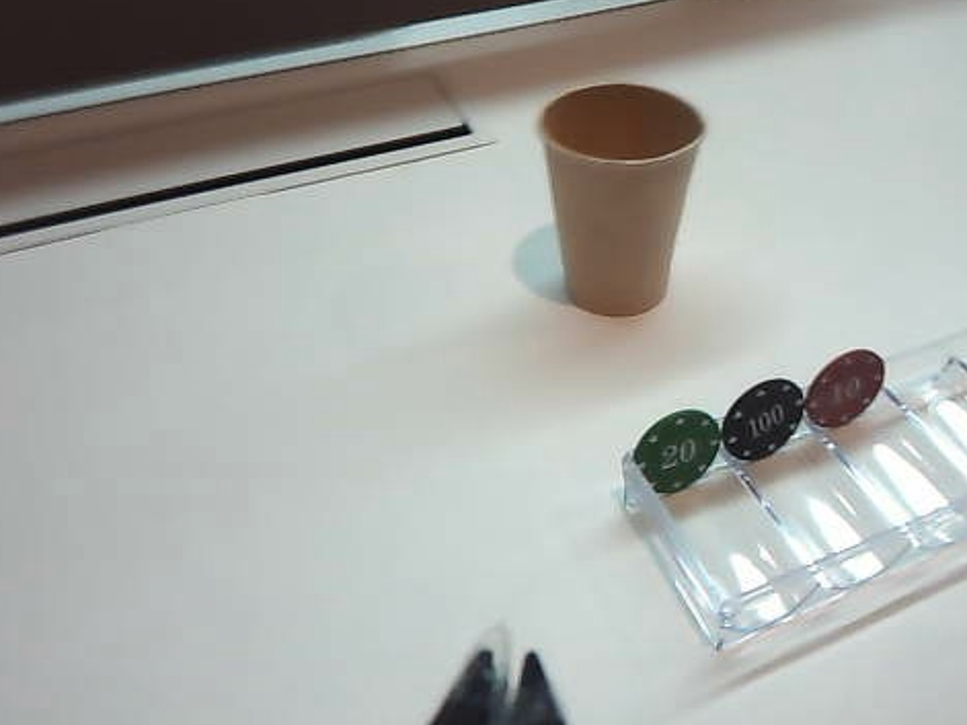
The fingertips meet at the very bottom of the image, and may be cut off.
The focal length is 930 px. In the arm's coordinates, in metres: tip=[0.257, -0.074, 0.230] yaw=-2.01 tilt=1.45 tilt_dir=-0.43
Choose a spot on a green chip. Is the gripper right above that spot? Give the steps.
Green chip: pixel (674, 452)
Spot straight below the gripper: below the image
Offset right in the image ≈ 0.026 m
Offset up in the image ≈ 0.205 m
Image right, in the arm's axes = (cos(yaw), sin(yaw)) = (cos(-2.01), sin(-2.01)) = (-0.425, -0.905)
Image up, in the arm's axes = (-sin(yaw), cos(yaw)) = (0.905, -0.425)
Move = offset right × image right + offset up × image up = 0.026 × (-0.425, -0.905) + 0.205 × (0.905, -0.425) = (0.174, -0.111) m
Goal = tip + move = (0.257, -0.074) + (0.174, -0.111) = (0.431, -0.185) m
Distance to move = √(0.174² + (-0.111)²) = 0.206 m
Lined up (within 0.02 m)? 0.206 ≥ 0.02, so no
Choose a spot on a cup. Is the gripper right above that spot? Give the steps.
Cup: pixel (621, 140)
Spot straight below the gripper: below the image
Offset right in the image ≈ 0.011 m
Offset up in the image ≈ 0.359 m
Image right, in the arm's axes = (cos(yaw), sin(yaw)) = (cos(-2.01), sin(-2.01)) = (-0.425, -0.905)
Image up, in the arm's axes = (-sin(yaw), cos(yaw)) = (0.905, -0.425)
Move = offset right × image right + offset up × image up = 0.011 × (-0.425, -0.905) + 0.359 × (0.905, -0.425) = (0.320, -0.163) m
Goal = tip + move = (0.257, -0.074) + (0.320, -0.163) = (0.577, -0.237) m
Distance to move = √(0.320² + (-0.163)²) = 0.359 m
Lined up (within 0.02 m)? 0.359 ≥ 0.02, so no
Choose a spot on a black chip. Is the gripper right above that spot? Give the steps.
Black chip: pixel (762, 422)
Spot straight below the gripper: below the image
Offset right in the image ≈ 0.063 m
Offset up in the image ≈ 0.223 m
Image right, in the arm's axes = (cos(yaw), sin(yaw)) = (cos(-2.01), sin(-2.01)) = (-0.425, -0.905)
Image up, in the arm's axes = (-sin(yaw), cos(yaw)) = (0.905, -0.425)
Move = offset right × image right + offset up × image up = 0.063 × (-0.425, -0.905) + 0.223 × (0.905, -0.425) = (0.175, -0.152) m
Goal = tip + move = (0.257, -0.074) + (0.175, -0.152) = (0.432, -0.226) m
Distance to move = √(0.175² + (-0.152)²) = 0.232 m
Lined up (within 0.02 m)? 0.232 ≥ 0.02, so no
